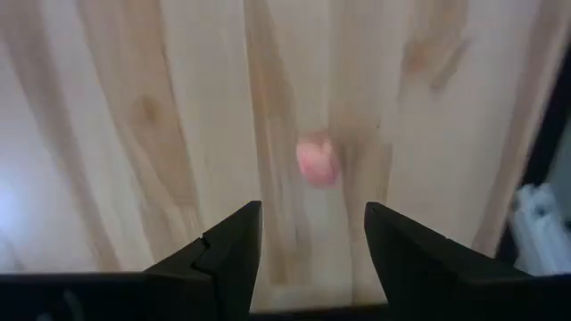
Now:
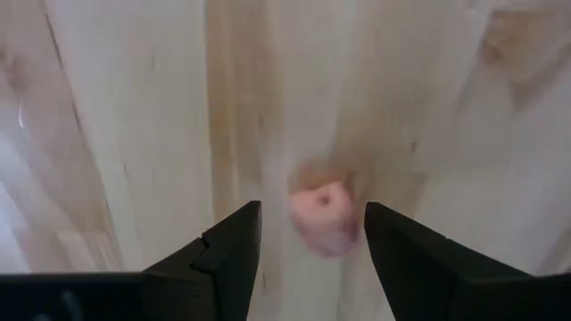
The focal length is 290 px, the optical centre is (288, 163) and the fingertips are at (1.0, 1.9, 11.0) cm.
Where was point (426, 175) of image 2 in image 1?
[391, 144]
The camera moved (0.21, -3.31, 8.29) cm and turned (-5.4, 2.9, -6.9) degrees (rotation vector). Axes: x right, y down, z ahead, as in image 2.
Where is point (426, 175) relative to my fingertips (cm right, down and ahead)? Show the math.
In image 1: (391, 144)
Lens distortion: small
Without the rotation = (391, 144) rotated by (5.4, -2.9, 6.9) degrees = (379, 129)
Shift in x = 379 - 426 = -47 px
Pixels from centre = 379 - 288 = 91 px
Depth = (focal length * move right - pixels from centre * move ahead) / shift = (290 * 0.21 - 91 * 8.29) / (-47) = (60.9 - 754.39) / (-47) = -693.49 / (-47) = 14.8 cm
Right of the camera = (x - centre x) * depth / focal length = (426 - 288) * 14.8 / 290 = 7.0 cm
Down from the camera = (y - centre y) * depth / focal length = (175 - 163) * 14.8 / 290 = 0.6 cm
From the fingertips = (right, down, depth) - fingertips = (7.0, 0.6, 14.8) - (1.0, 1.9, 11.0) = (6.0, -1.3, 3.8) cm
Between the fingers? no
